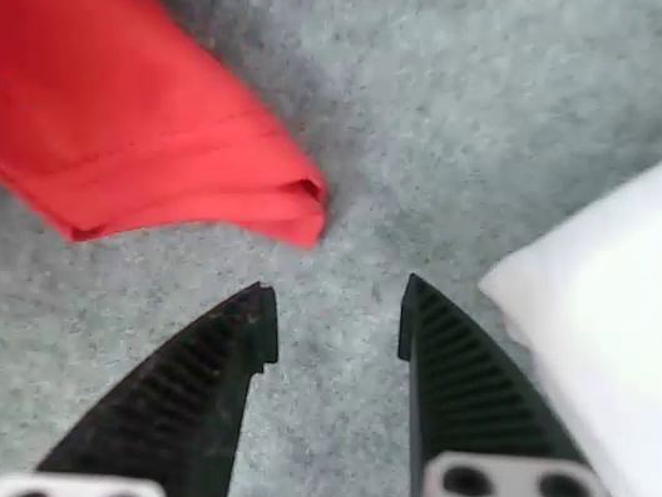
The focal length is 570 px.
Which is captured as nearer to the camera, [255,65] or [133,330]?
[255,65]

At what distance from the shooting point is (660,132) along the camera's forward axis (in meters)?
0.15

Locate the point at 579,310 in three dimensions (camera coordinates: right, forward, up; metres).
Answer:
(0.048, 0.113, -0.012)

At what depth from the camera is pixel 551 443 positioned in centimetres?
8.6

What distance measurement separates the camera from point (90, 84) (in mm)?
135

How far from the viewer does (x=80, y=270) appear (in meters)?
0.16

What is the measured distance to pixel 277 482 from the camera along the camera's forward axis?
18.5 centimetres

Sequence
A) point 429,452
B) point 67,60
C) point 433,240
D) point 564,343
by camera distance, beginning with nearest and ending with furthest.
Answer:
point 429,452 < point 564,343 < point 67,60 < point 433,240

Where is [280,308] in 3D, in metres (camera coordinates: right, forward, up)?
(-0.015, 0.165, -0.017)

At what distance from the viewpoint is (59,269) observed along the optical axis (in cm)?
15.8

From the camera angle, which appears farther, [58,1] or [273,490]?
[273,490]

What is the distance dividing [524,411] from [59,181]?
0.394 feet

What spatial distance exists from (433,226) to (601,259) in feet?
0.16

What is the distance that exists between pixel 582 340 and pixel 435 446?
0.04 m

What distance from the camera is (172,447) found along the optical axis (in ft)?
0.28

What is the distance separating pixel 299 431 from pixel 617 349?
10.2 cm

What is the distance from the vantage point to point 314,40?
0.447 ft

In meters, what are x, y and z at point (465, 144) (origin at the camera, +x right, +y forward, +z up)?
(0.035, 0.147, 0.027)

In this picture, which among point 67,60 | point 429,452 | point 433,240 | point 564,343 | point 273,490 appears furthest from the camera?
point 273,490

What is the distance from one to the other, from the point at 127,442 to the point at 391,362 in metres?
0.10

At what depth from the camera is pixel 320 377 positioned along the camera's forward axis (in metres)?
0.17

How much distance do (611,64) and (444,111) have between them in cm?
4.1
